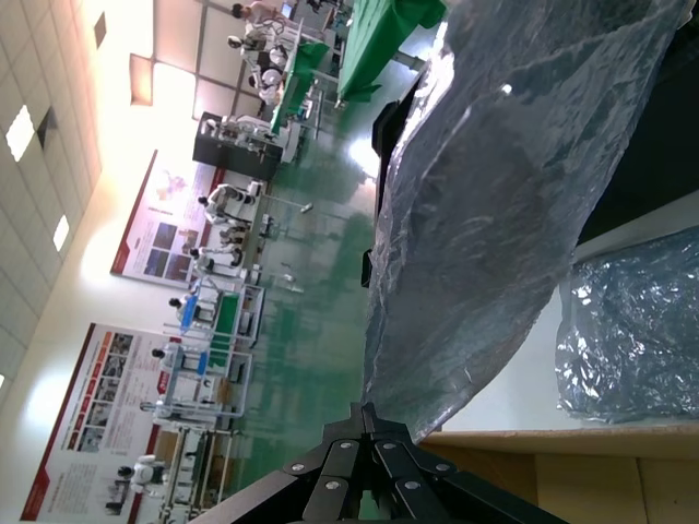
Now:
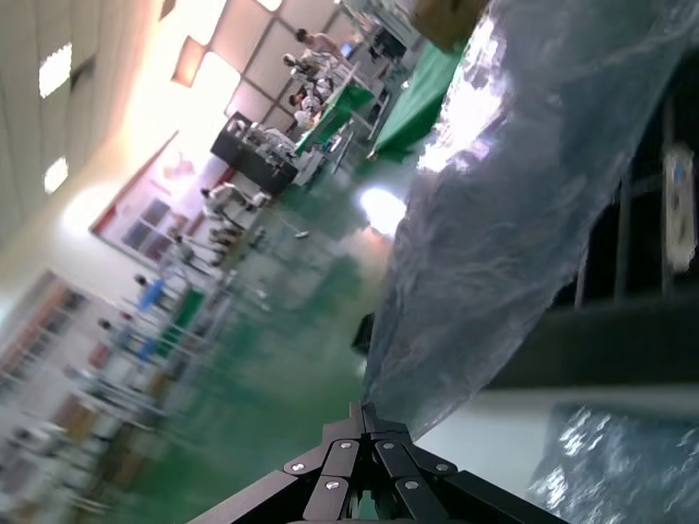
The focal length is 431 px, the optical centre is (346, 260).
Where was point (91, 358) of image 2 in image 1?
[159, 387]
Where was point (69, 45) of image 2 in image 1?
[24, 108]
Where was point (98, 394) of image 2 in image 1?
[176, 416]
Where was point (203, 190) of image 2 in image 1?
[201, 199]
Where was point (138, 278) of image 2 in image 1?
[172, 302]
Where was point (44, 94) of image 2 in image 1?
[17, 158]
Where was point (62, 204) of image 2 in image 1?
[78, 258]
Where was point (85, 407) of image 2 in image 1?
[170, 431]
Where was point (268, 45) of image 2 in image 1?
[209, 34]
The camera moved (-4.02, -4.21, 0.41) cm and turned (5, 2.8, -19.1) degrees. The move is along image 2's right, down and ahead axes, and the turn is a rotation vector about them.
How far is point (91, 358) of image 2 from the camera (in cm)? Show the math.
Match in image 1: (159, 387)
Lens distortion: small
Without the rotation = (159, 387) rotated by (-5, -2.8, 19.1) degrees = (89, 356)
Disparity in x = 89 - 91 = -2 px, too small to triangulate
Depth by eye ~ 674.3 cm
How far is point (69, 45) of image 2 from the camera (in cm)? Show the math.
Match in image 1: (24, 108)
Lens distortion: small
Without the rotation = (24, 108) rotated by (-5, -2.8, 19.1) degrees = (65, 45)
Disparity in x = 65 - 69 = -4 px, too small to triangulate
Depth by eye ~ 496.9 cm
